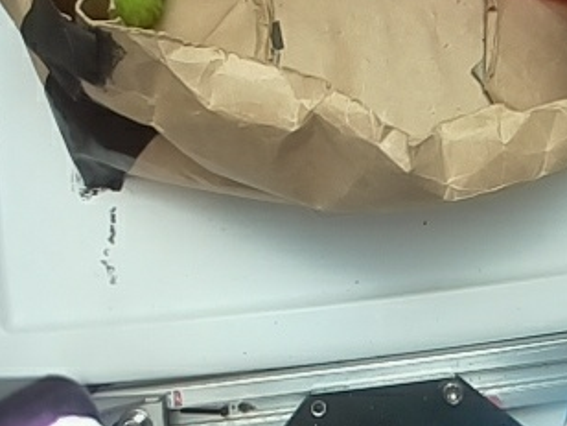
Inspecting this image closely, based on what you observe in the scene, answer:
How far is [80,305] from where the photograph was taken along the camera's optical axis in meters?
0.305

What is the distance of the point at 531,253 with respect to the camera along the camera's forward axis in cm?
28.8

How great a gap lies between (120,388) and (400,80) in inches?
8.10

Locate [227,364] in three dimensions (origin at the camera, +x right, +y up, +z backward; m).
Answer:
(-0.027, -0.073, -0.297)

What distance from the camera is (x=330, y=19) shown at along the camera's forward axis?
0.298 meters

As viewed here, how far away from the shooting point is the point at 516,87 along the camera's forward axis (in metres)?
0.287

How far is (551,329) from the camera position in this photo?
11.25 inches

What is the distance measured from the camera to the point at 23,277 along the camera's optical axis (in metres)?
0.308

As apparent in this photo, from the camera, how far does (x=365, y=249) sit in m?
0.294

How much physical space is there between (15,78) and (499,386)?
0.941ft

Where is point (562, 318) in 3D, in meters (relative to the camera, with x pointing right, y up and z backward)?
(0.134, -0.051, -0.285)

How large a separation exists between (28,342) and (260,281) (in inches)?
4.74

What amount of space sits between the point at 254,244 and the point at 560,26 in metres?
0.184

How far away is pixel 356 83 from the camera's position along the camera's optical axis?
29.6 cm

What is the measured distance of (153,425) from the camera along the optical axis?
0.302 meters

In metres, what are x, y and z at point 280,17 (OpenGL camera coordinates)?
(-0.002, 0.097, -0.300)

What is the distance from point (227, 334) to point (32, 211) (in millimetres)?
116

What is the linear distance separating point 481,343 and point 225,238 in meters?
0.134
